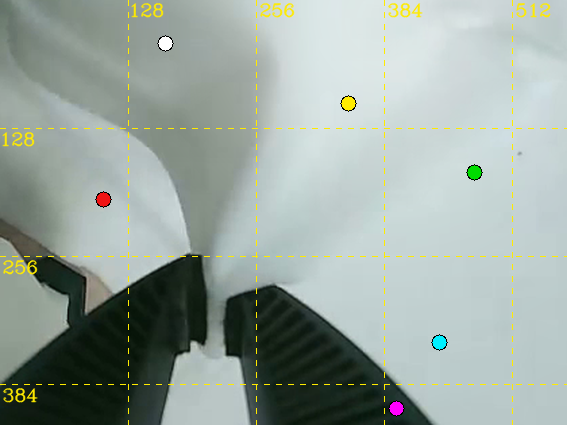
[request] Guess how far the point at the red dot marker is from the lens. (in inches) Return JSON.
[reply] {"answer_in": 6.6}
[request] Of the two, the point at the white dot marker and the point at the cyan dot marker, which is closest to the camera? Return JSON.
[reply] {"answer": "point at the white dot marker"}
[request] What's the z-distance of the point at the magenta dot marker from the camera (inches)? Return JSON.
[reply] {"answer_in": 3.6}
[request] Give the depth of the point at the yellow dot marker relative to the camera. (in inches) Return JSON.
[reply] {"answer_in": 6.4}
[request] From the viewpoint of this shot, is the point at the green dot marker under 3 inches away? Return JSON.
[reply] {"answer": false}
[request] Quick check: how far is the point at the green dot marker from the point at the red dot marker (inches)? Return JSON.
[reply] {"answer_in": 4.2}
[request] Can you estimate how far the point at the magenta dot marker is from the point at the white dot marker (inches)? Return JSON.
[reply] {"answer_in": 3.8}
